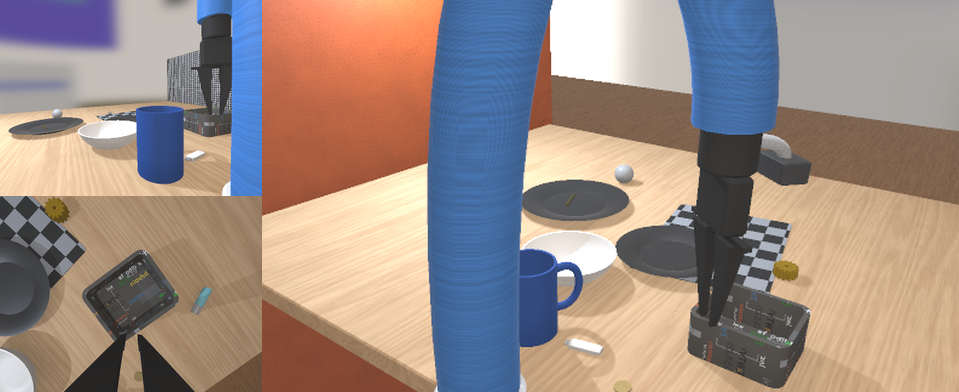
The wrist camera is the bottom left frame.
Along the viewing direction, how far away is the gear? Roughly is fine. Maybe 19 cm.
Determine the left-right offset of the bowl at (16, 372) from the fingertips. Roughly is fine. Roughly 22 cm left for the bowl at (16, 372).
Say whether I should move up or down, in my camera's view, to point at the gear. Shift up.
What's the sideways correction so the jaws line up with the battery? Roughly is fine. Around 12 cm right.
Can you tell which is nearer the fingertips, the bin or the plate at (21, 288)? It would be the bin.
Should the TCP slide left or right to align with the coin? For the coin, it's right.
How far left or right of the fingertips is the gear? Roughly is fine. 13 cm left to line up with the gear.
